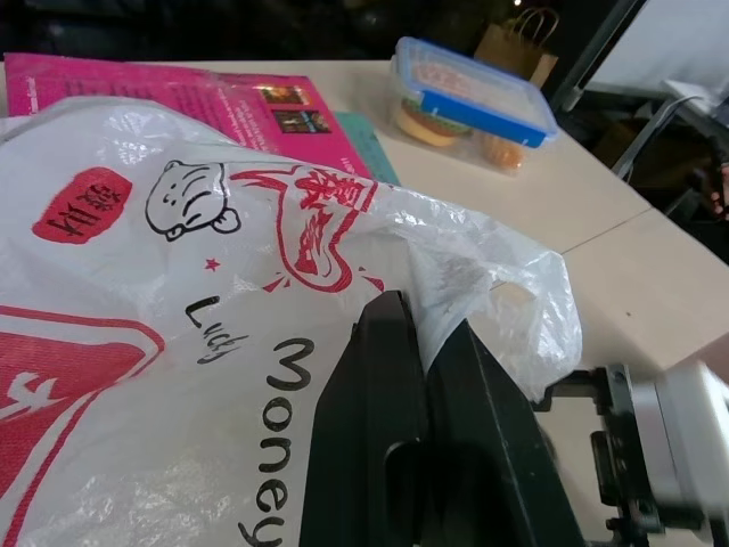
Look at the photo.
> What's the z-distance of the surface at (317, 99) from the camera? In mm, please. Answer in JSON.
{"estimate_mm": 423}
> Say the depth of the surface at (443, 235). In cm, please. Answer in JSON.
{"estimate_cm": 11}
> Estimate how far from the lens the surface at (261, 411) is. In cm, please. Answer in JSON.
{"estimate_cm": 11}
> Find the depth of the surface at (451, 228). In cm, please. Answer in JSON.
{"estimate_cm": 11}
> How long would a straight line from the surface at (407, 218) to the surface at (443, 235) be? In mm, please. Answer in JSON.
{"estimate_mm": 11}
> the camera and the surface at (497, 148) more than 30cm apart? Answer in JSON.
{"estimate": true}
